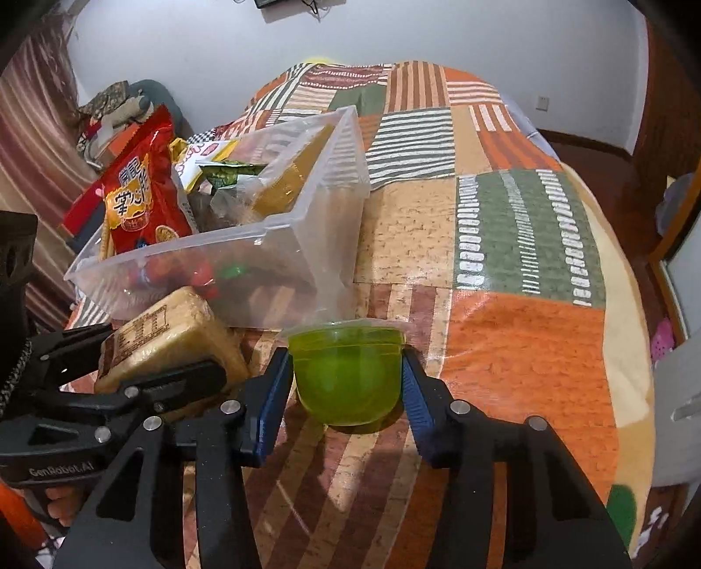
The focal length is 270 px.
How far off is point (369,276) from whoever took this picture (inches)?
6.1 inches

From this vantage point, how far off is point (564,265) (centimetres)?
11.7 centimetres

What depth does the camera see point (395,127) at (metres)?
0.371 metres

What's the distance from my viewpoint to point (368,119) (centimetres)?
41.7 centimetres

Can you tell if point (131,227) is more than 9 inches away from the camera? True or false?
False

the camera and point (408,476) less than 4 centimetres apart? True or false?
False

